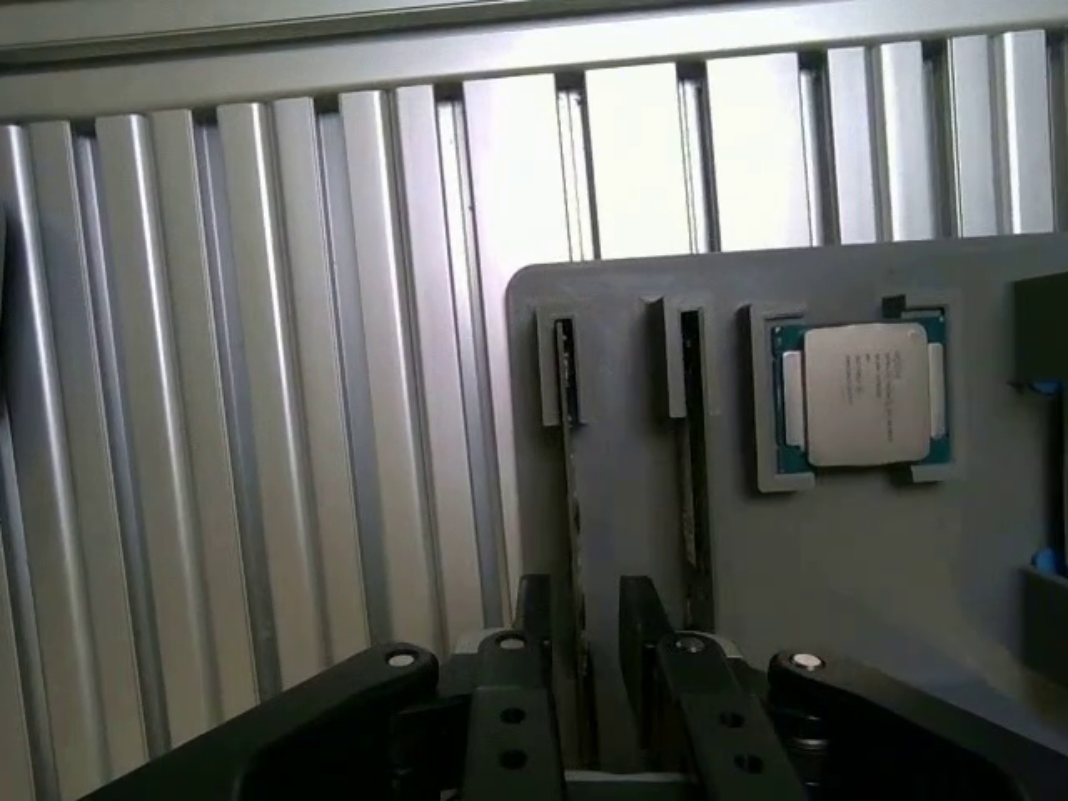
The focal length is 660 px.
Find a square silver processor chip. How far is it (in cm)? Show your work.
Position in the image: (865, 371)
Edges: (864, 323), (869, 464)
Size in the image = sqrt((869 - 864)^2 + (464 - 323)^2) = 141 px
Real size ≈ 4.2 cm
Depth = focal length * real size / size in the image = 660 * 4.2 / 141 = 19.7 cm
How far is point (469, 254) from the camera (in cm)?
21.6
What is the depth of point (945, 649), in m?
0.21
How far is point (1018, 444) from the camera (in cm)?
20.9
